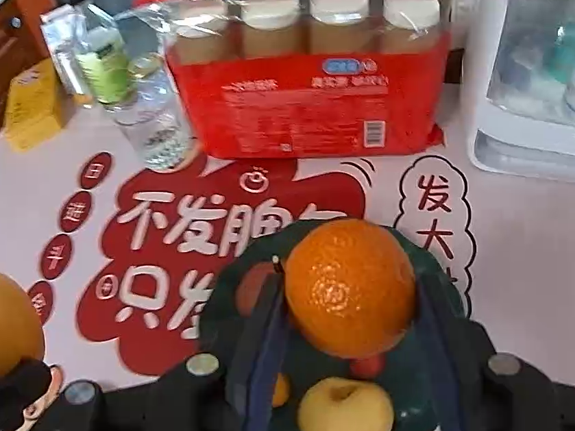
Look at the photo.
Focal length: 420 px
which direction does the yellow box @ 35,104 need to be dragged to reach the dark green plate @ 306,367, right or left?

right

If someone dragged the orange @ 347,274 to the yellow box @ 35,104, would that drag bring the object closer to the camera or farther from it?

farther

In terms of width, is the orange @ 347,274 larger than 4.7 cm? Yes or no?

no

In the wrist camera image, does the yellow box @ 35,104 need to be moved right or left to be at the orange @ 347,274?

right

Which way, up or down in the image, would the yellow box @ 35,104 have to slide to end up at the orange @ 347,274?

down

